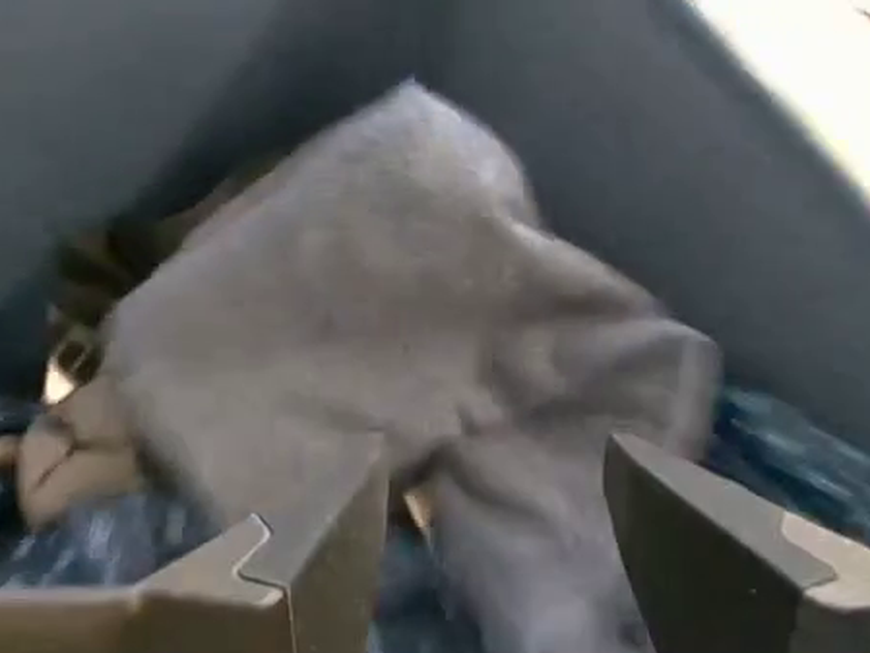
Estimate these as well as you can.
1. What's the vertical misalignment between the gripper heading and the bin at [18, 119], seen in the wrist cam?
up by 0.056 m
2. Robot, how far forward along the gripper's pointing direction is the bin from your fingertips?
0.116 m
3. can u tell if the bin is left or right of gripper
left
